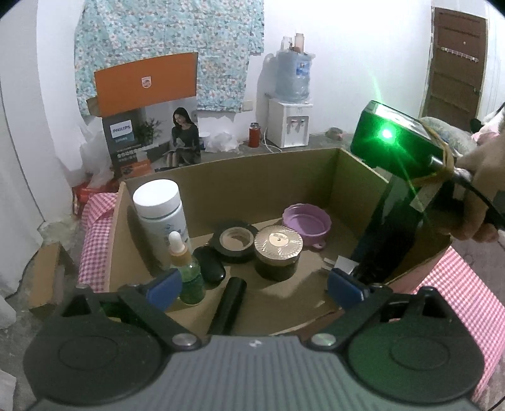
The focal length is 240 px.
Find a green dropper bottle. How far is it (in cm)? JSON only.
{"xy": [187, 279], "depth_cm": 22.5}
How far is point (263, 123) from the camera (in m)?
1.785
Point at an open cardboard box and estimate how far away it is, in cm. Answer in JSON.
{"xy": [252, 190], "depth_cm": 32.8}
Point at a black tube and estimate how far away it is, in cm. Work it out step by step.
Position in the image: (228, 306)
Endpoints: (218, 303), (239, 311)
Span in pixels = sqrt((239 - 218)^2 + (311 - 303)^2) = 22 px
Actual span: about 2.3 cm
Distance = focal length * actual span / span in pixels = 240 * 2.3 / 22 = 25.1 cm
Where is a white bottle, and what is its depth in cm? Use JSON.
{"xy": [159, 215], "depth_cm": 23.0}
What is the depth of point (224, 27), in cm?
123.4
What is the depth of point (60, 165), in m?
0.911
